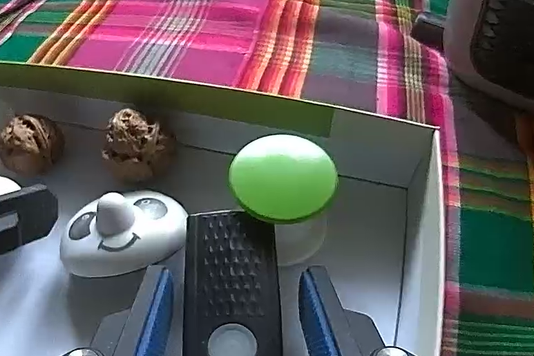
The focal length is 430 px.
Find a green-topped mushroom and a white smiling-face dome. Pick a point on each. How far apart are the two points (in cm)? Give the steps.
Green-topped mushroom: at (282, 178), depth ~ 12.7 cm
White smiling-face dome: at (124, 233), depth ~ 12.7 cm
Gap in the image plane ~ 5.1 cm
Depth gap = 12.7 - 12.7 = 0.0 cm
Distance = sqrt(gap in the image plane**2 + depth gap**2) = sqrt(5.1**2 + 0.0**2) = 5.1 cm
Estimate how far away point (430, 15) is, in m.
0.231
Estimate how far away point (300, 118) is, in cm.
14.8
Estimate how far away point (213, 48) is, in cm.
22.0
